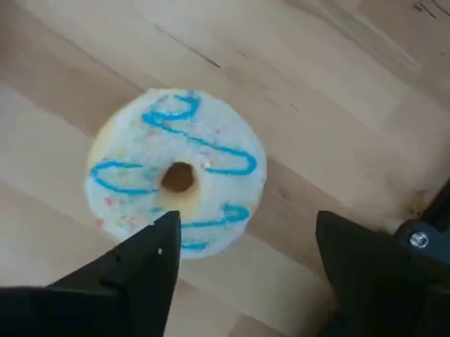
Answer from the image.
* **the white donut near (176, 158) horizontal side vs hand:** left
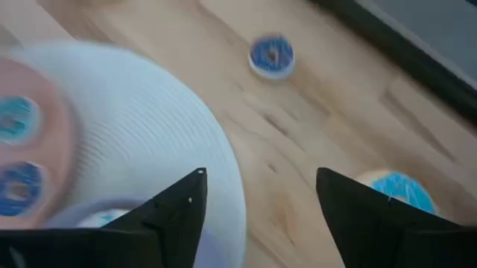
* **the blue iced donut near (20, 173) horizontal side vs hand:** left
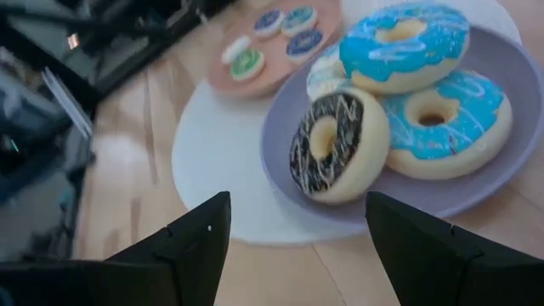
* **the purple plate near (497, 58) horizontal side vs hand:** right
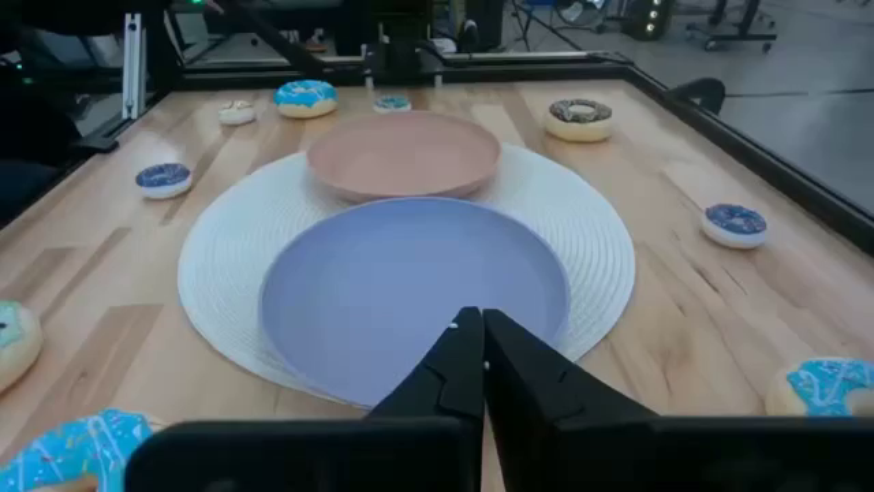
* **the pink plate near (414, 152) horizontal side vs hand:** left
